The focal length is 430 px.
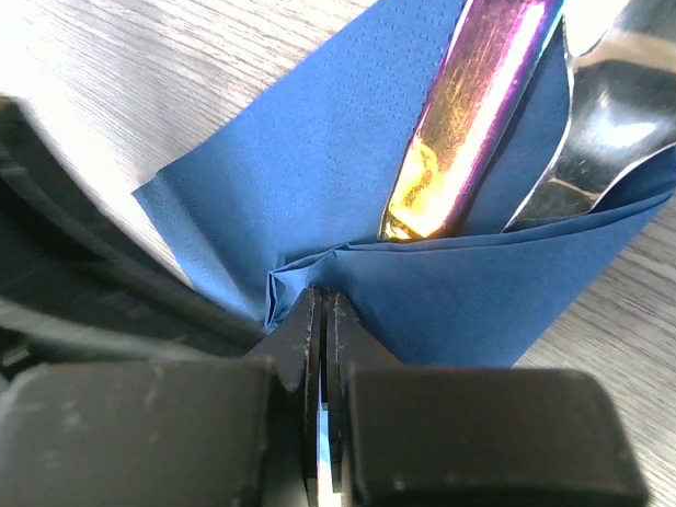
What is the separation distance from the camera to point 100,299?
4.93 inches

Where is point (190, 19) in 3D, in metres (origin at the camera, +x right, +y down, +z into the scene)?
(-0.047, -0.074, 0.133)

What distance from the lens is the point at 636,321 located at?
3.75 inches

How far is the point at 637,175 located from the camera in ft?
0.261

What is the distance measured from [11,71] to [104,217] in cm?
16.4

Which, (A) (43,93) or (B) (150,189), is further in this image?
(A) (43,93)

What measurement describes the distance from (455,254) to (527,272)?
0.67 inches

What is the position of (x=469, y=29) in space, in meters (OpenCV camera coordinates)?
(0.026, -0.045, 0.085)

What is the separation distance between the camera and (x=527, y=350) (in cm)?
11.6

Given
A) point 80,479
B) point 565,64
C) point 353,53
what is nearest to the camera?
point 80,479

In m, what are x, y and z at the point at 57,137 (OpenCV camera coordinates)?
(-0.156, -0.065, 0.235)

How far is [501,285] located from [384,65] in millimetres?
59

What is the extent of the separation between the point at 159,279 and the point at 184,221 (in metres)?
0.053

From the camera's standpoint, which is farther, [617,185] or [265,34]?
[265,34]

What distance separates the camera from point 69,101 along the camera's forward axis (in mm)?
207

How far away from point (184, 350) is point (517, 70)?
12.0 cm

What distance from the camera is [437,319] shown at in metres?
0.116

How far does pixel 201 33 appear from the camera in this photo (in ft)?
0.438

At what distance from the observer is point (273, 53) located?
0.120 m

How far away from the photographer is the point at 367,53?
0.103 m

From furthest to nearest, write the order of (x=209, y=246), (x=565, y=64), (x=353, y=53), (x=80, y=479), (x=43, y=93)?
(x=43, y=93) > (x=209, y=246) > (x=353, y=53) > (x=565, y=64) > (x=80, y=479)

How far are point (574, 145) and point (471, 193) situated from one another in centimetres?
2.4

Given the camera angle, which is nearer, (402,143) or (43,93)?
(402,143)
